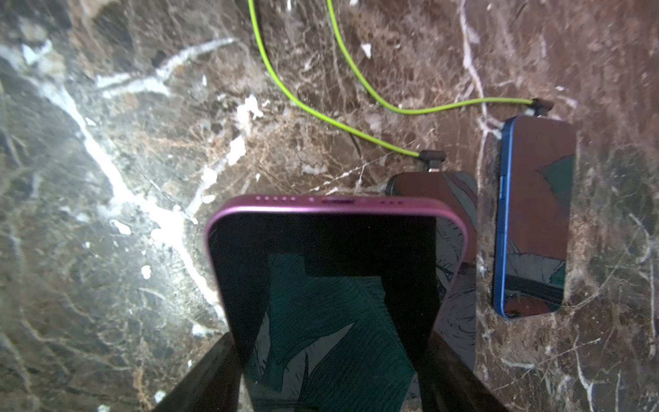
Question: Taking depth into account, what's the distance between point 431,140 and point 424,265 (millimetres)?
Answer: 125 millimetres

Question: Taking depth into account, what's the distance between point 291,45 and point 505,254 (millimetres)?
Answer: 201 millimetres

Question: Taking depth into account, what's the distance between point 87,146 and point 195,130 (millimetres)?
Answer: 49 millimetres

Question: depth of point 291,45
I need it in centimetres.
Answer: 13.3 centimetres

